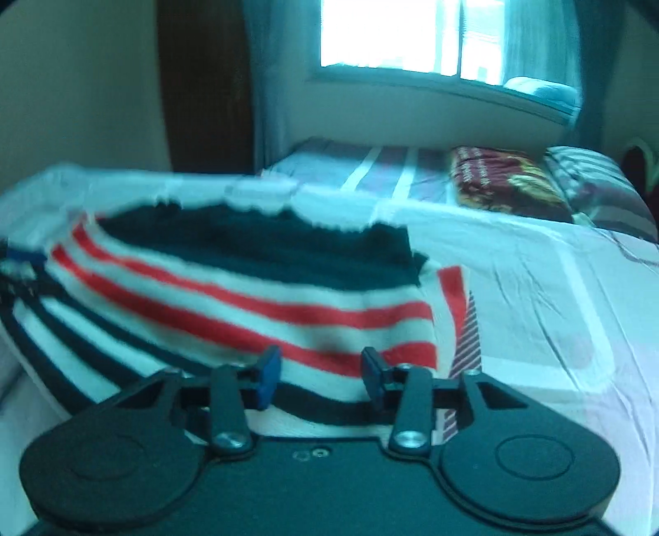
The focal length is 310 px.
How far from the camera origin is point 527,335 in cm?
20.2

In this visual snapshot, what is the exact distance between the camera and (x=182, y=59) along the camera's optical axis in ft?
5.021

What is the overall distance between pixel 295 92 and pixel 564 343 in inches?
72.01

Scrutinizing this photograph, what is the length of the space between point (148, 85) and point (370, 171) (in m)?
1.770

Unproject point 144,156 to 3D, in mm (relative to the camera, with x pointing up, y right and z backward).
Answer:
(930, -1326, -1855)

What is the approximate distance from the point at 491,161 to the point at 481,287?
44.40 inches

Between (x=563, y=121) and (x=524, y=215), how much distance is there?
96.2cm

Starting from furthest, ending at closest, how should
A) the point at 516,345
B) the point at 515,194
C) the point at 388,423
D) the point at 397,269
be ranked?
1. the point at 515,194
2. the point at 397,269
3. the point at 516,345
4. the point at 388,423

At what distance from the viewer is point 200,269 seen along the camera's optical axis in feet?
0.826

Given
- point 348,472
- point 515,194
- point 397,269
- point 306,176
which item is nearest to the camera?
point 348,472

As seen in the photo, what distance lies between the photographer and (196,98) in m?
1.710

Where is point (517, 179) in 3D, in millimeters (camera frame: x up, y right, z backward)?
(392, 751, -964)

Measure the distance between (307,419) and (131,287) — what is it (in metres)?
0.183

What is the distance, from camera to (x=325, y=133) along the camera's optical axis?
1.667m

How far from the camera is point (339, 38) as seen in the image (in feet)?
4.565

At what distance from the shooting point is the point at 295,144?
5.650ft

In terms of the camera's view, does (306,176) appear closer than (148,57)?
Yes

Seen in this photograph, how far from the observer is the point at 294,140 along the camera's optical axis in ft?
5.687

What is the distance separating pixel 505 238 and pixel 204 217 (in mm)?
347

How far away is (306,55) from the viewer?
1.409 meters

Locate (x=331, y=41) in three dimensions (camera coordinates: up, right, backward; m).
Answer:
(1.417, 0.048, -1.400)

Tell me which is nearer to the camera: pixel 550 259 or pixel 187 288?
pixel 187 288

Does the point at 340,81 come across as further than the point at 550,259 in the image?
Yes
